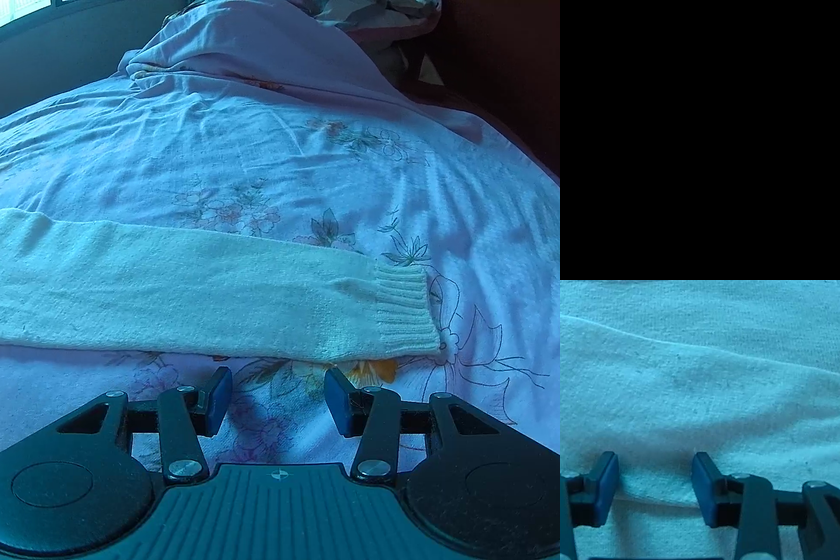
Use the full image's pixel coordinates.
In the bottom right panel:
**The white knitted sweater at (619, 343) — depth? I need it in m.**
0.207 meters

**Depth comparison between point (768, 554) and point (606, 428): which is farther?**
point (606, 428)

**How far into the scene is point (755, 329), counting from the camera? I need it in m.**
0.219 meters

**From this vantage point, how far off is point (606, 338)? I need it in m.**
0.208 meters

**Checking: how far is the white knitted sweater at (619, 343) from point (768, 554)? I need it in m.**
0.171 meters

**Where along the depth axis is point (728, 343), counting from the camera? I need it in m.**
0.211 meters

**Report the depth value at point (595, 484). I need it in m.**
0.106 meters

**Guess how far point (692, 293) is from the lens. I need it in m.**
0.239 meters

